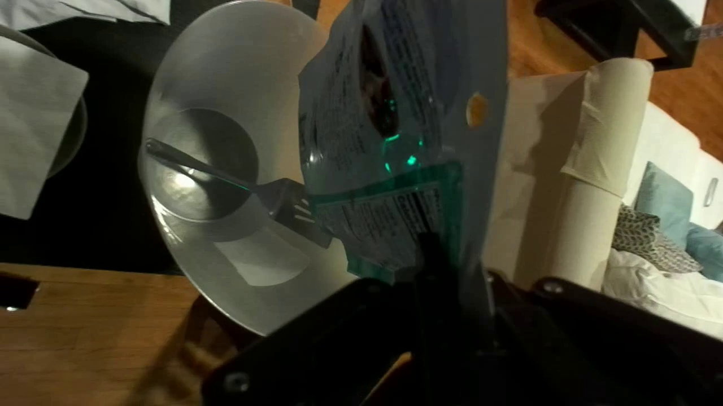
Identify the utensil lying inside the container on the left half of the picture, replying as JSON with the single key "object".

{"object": "fork"}

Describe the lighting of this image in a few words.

Dim and uneven, with deep shadows

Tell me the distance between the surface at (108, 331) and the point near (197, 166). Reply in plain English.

Roughly 94.3 cm in a straight line.

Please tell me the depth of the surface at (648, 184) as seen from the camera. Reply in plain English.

149.1 cm from the camera.

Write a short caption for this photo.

Gripper holding a plastic pouch over a bowl

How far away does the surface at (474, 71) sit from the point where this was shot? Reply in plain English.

Its depth is about 10.9 cm.

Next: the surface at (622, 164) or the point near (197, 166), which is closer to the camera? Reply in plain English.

The point near (197, 166) is closest.

